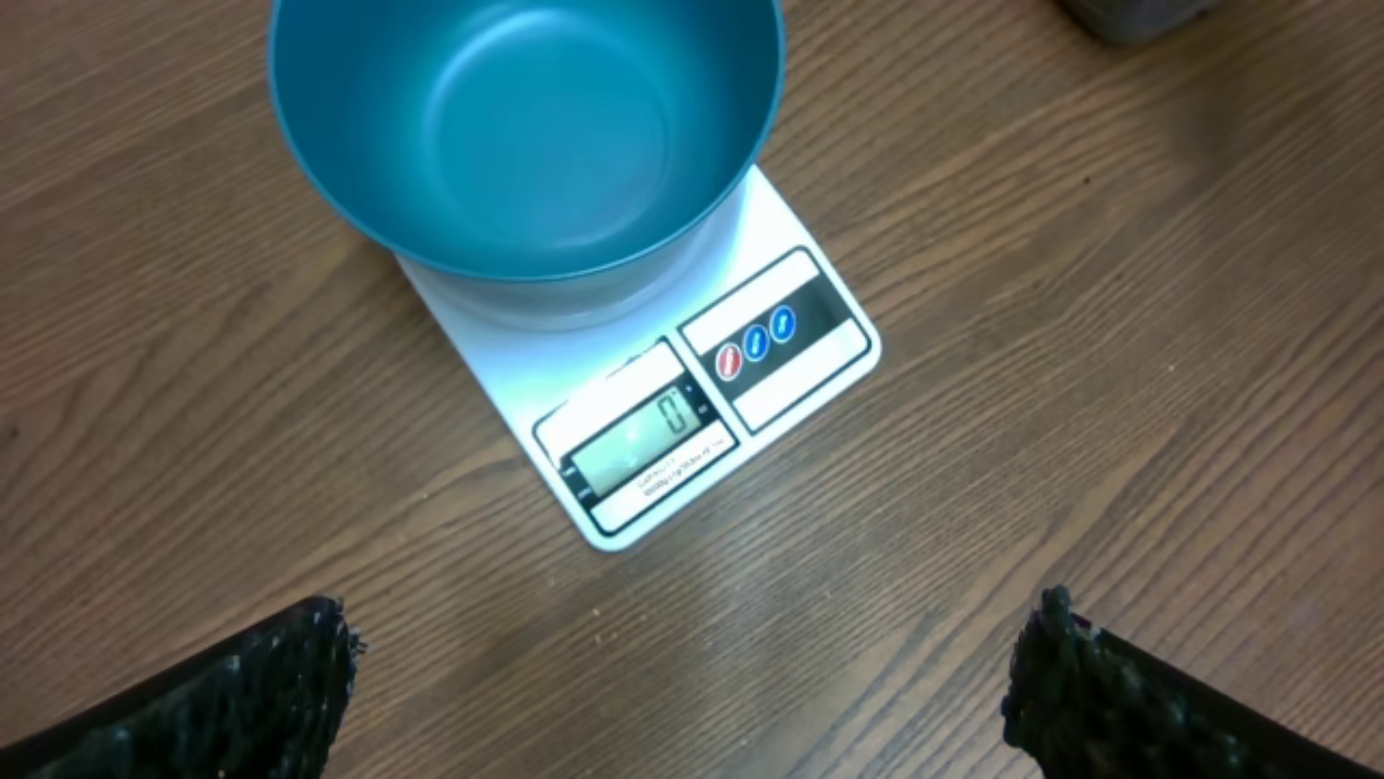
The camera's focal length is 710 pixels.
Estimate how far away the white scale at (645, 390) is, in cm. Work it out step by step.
Actual span ≈ 15.1 cm
Edges: (501, 412), (793, 215)
Span in pixels = √((793 − 501)² + (412 − 215)²) = 352 px
Depth = focal length × actual span ÷ span in pixels = 710 × 15.1 ÷ 352 = 30.5 cm
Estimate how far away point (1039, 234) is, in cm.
34.0
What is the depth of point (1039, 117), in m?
0.353
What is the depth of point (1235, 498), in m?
0.320
